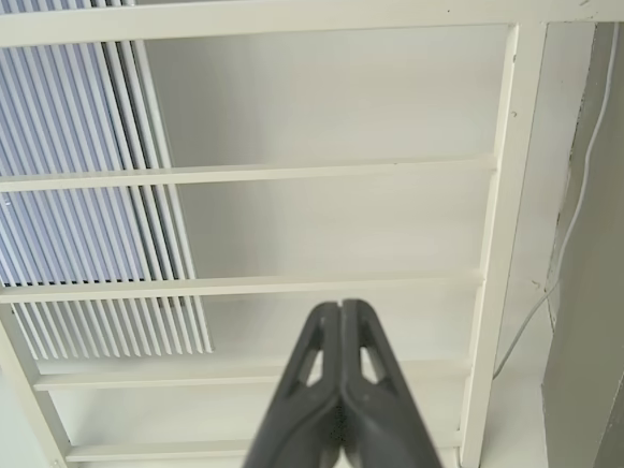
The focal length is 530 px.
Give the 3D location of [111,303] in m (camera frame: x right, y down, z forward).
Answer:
(-0.378, 0.133, 0.992)

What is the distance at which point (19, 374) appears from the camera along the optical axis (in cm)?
94.1

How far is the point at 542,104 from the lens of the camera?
93.1 cm

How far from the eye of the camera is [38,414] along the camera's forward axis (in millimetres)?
984

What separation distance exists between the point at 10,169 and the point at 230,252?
0.42 metres

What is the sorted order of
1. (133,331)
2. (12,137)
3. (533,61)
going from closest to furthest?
(533,61) → (12,137) → (133,331)

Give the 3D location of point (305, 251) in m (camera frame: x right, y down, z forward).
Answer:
(-0.013, 0.040, 1.097)

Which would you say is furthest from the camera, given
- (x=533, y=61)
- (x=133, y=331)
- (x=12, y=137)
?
(x=133, y=331)

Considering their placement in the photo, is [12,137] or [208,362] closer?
[12,137]

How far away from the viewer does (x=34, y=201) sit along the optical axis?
2.978 ft

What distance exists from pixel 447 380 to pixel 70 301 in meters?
0.74

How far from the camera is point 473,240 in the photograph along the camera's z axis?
1068 mm

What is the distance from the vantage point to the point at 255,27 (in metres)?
0.68

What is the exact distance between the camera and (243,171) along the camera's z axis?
76.1cm

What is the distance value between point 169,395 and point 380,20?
855mm

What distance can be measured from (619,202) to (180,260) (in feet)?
2.38

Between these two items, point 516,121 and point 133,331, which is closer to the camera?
point 516,121

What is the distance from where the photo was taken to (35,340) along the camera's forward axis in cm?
105.1

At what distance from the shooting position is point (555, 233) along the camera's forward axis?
3.297 ft

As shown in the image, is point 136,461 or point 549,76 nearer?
point 549,76

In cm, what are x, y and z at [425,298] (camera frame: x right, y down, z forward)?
(24.3, 14.1, 111.0)

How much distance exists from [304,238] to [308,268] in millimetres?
71

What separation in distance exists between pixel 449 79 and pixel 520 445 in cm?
73.6
